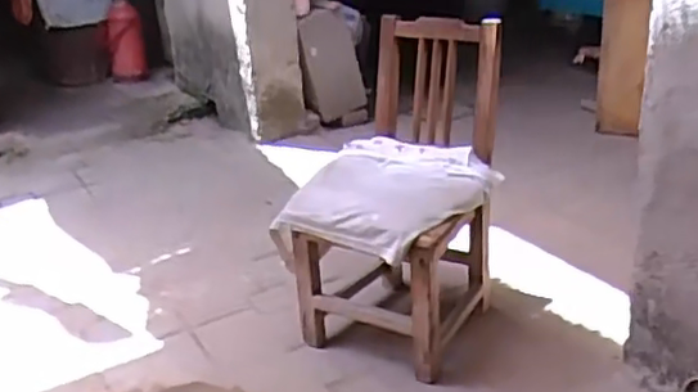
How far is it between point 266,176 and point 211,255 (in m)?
0.574

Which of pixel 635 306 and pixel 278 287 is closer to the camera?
pixel 635 306

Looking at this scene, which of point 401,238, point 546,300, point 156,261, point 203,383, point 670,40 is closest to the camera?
point 670,40

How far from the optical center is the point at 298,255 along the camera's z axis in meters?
1.621

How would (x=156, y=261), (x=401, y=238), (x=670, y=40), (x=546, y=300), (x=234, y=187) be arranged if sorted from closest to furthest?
(x=670, y=40), (x=401, y=238), (x=546, y=300), (x=156, y=261), (x=234, y=187)

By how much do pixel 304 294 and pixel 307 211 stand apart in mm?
184

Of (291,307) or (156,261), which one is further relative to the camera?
(156,261)

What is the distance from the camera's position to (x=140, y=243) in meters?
2.248

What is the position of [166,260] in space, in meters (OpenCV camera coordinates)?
(-0.485, 0.171, 2.129)

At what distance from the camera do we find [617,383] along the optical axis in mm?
1508

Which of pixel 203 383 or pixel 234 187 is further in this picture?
pixel 234 187

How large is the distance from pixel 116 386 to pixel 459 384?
2.263 feet

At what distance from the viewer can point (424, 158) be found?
168.0 centimetres

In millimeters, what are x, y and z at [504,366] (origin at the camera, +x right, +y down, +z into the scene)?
(308, 339, 1589)

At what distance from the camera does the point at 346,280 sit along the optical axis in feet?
6.044

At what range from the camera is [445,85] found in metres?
1.693

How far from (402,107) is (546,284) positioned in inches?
21.32

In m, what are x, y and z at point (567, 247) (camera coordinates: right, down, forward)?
(0.607, 0.143, 2.232)

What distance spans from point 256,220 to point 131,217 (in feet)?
1.315

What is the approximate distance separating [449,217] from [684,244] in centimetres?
39.8

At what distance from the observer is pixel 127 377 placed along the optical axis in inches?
64.84

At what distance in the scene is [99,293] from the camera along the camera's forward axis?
197.1 centimetres

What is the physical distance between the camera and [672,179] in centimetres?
130.8
